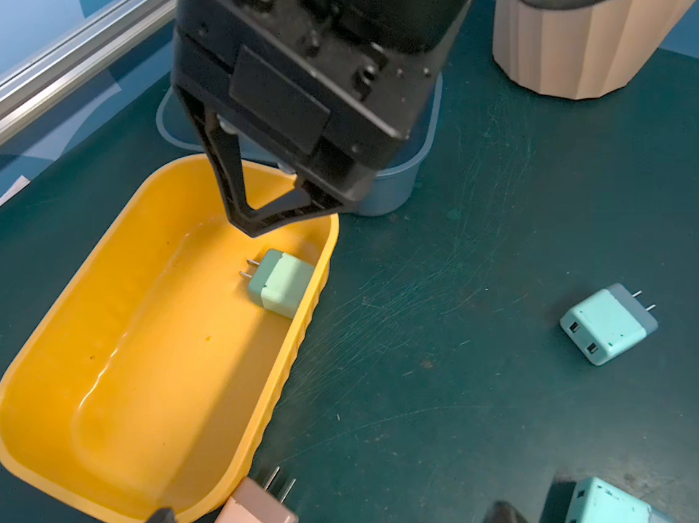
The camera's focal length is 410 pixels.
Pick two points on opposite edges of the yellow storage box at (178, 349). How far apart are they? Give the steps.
Real span ≈ 15.5 cm
Edges: (60, 295), (279, 396)
Span in the image = √((279 − 60)² + (396 − 295)²) = 241 px
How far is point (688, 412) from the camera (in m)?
0.28
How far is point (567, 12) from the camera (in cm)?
35.5
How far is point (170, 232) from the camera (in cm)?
33.9
